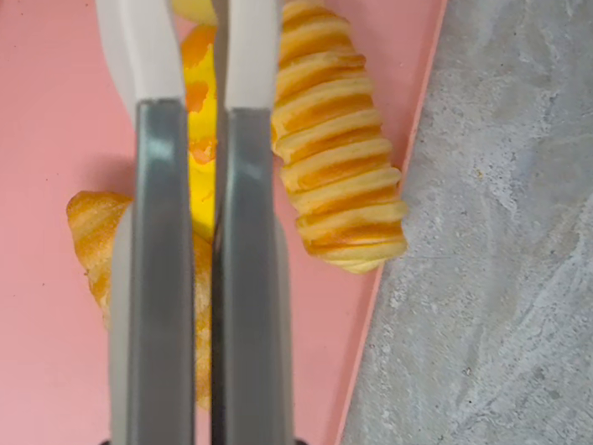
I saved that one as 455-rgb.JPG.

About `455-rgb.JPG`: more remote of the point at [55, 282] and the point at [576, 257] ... the point at [576, 257]
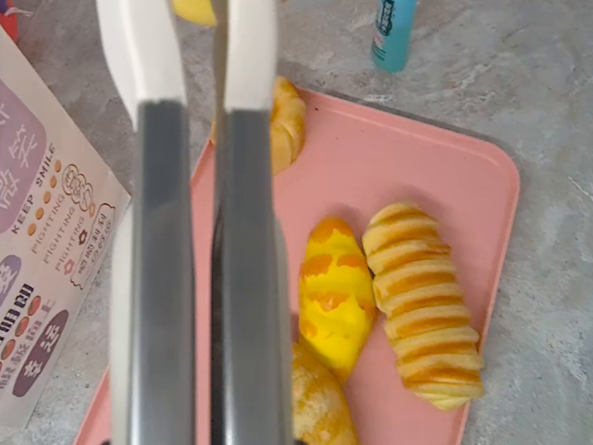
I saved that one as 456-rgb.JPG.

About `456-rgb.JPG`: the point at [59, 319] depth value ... 46.2 centimetres
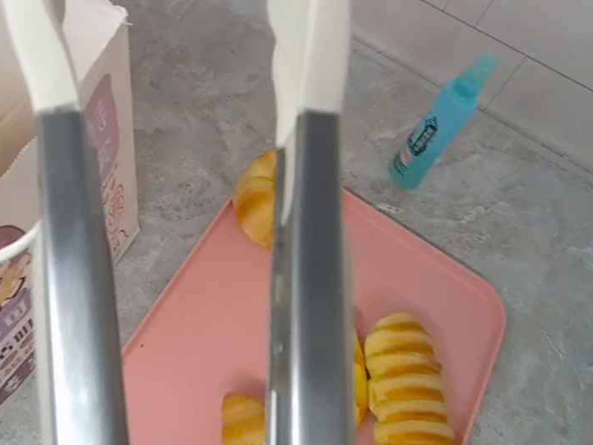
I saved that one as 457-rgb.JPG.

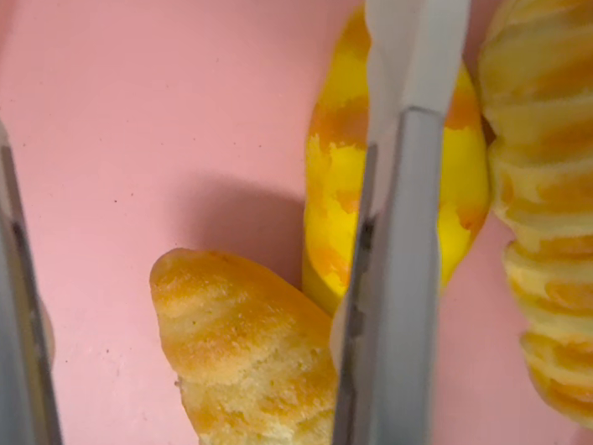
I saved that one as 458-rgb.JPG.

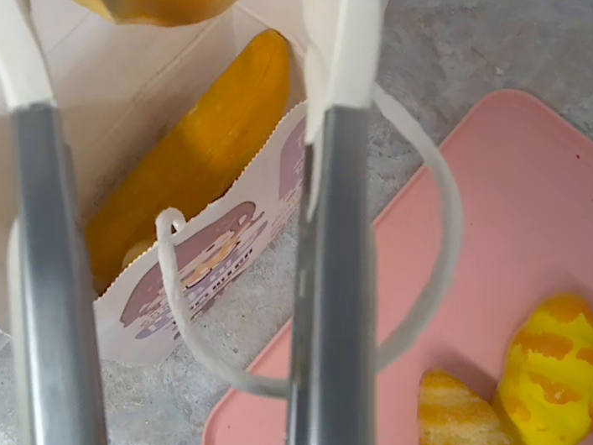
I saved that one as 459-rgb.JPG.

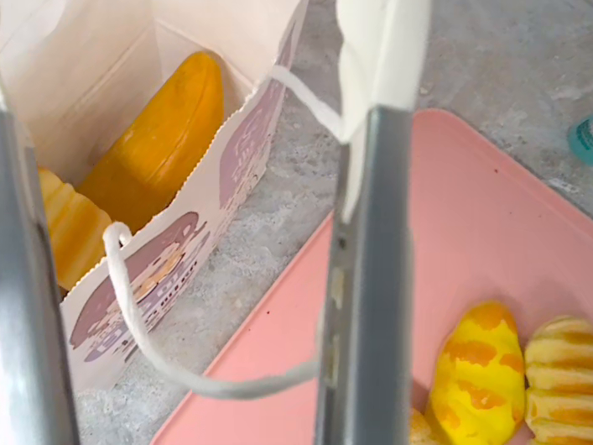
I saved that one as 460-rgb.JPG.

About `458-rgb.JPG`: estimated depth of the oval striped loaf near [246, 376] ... 18.2 centimetres
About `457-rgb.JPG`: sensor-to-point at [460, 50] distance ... 66.7 centimetres
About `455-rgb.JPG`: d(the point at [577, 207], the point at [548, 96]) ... 6.5 centimetres
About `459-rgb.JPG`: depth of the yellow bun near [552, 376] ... 42.6 centimetres
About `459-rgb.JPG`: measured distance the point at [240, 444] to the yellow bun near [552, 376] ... 21.8 centimetres
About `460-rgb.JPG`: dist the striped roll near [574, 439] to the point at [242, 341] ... 22.9 centimetres
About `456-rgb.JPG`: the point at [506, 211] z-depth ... 51.1 centimetres
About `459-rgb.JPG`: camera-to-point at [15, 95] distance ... 6.5 centimetres
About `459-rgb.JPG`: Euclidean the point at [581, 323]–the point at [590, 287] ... 5.2 centimetres
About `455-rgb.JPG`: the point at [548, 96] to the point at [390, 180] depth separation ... 6.7 centimetres
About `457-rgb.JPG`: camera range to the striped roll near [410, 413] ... 46.9 centimetres
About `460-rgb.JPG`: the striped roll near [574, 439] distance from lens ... 42.6 centimetres
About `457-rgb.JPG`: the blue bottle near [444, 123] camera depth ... 52.8 centimetres
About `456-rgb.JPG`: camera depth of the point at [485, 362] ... 48.1 centimetres
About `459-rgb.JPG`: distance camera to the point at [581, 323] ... 43.8 centimetres
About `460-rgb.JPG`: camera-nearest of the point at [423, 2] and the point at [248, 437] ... the point at [423, 2]
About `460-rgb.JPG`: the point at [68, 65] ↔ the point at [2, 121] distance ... 27.9 centimetres
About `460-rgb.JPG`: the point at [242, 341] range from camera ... 45.1 centimetres
